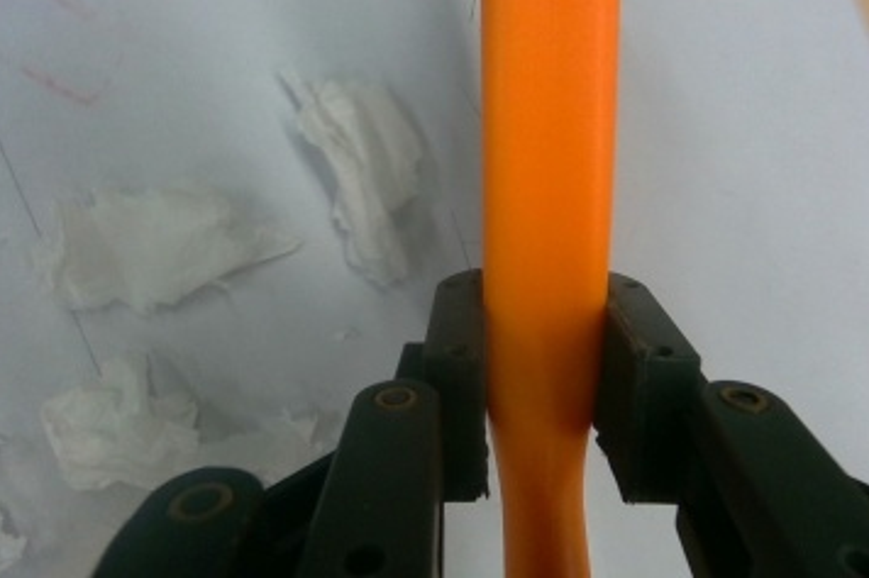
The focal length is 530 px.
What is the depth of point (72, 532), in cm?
14.0
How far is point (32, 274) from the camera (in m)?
0.142
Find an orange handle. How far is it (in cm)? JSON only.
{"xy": [550, 30], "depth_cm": 7.9}
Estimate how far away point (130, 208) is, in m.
0.148
